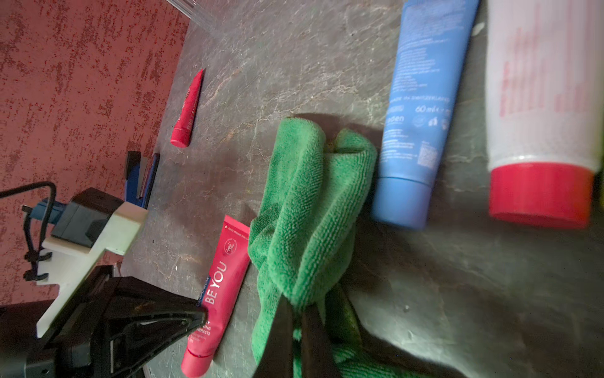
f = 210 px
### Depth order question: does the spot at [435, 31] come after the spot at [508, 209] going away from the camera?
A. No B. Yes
B

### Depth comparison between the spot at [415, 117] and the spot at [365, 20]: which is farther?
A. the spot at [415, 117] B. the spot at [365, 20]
B

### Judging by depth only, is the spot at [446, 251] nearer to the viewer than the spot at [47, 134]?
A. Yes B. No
A

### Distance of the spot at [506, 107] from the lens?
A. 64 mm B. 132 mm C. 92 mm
C

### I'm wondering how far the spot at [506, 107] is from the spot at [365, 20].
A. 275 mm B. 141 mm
B

